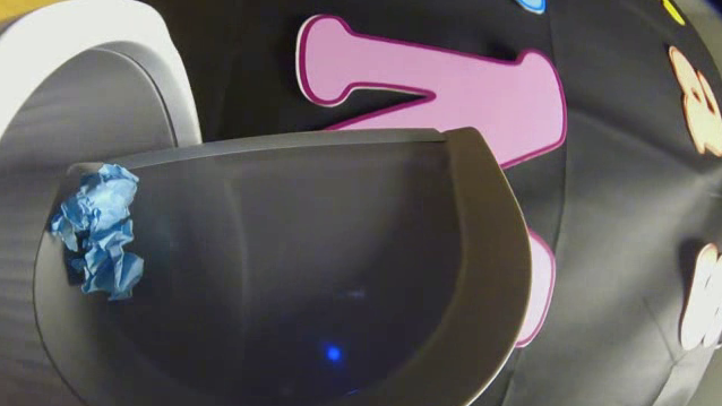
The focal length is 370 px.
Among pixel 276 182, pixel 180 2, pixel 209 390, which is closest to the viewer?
pixel 209 390

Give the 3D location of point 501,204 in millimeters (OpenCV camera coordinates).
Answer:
(63, -2, 152)

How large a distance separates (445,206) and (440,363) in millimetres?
80

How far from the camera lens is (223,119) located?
0.345m

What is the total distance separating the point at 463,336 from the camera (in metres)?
0.129

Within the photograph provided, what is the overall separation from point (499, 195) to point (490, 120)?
0.766ft

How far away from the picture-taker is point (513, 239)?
0.461 ft

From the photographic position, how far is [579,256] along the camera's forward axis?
360 millimetres

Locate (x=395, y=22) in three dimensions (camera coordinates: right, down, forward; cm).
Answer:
(5.0, -22.9, 35.5)

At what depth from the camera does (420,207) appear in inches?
6.59

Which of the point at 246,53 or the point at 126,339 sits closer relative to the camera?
the point at 126,339

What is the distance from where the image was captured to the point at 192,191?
0.517 ft

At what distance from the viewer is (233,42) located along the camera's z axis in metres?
0.348

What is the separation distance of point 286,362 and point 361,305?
41 mm

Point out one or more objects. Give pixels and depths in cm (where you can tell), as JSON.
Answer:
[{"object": "grey dustpan", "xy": [302, 307], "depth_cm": 14.4}, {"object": "garbage bin", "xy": [6, 192]}]

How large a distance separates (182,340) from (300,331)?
52mm

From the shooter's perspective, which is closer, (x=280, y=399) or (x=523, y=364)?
(x=280, y=399)

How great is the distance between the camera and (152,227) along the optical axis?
148 mm
